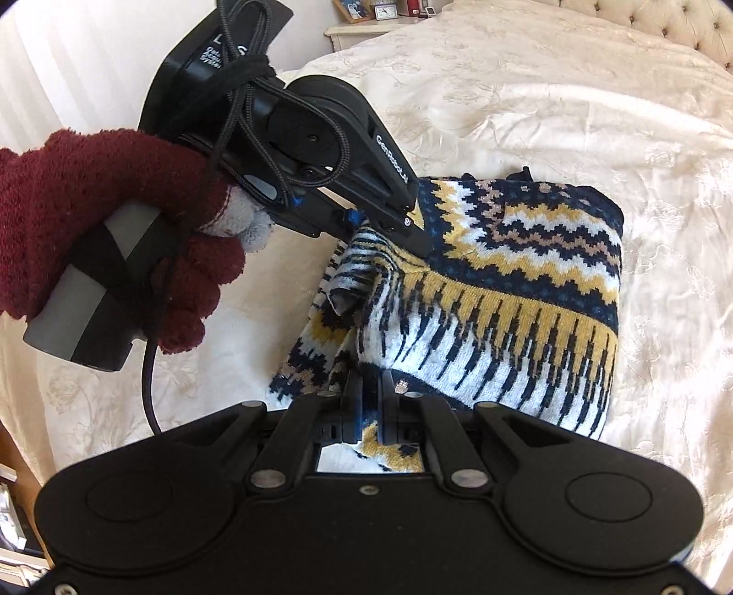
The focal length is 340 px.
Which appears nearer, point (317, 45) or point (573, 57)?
point (573, 57)

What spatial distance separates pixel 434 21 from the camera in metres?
0.764

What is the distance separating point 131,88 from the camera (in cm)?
73.9

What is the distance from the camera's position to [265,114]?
0.121 metres

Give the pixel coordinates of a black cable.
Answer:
(149,389)

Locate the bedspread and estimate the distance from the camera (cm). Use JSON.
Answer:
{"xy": [549, 92], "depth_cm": 43.3}

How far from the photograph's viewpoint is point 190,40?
0.324 feet

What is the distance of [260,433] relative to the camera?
0.270 ft

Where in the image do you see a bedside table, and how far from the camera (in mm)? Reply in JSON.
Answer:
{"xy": [366, 27], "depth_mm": 1150}

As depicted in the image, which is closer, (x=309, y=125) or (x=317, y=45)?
(x=309, y=125)

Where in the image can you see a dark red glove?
(92, 219)

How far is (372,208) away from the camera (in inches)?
7.30

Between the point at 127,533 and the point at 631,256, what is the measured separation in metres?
0.357

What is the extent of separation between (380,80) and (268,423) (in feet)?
1.938

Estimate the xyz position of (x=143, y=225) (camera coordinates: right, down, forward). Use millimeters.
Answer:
(-87, -30, 107)

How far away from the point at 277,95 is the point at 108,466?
0.453ft

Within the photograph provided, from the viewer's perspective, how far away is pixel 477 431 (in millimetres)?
82

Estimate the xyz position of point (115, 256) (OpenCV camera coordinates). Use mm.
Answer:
(-95, -18, 100)

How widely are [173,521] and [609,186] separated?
41.2 cm

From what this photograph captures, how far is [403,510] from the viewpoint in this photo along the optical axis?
0.049 m

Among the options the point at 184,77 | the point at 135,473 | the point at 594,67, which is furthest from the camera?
the point at 594,67
